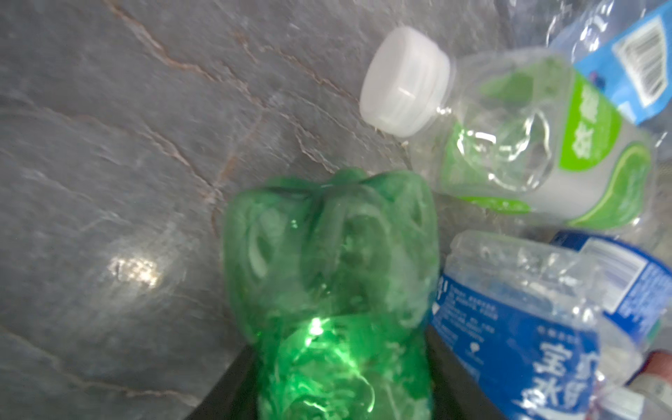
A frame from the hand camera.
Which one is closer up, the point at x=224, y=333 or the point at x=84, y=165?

The point at x=84, y=165

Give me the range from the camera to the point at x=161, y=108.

Around 0.085 metres

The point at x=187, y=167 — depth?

Around 0.090 metres

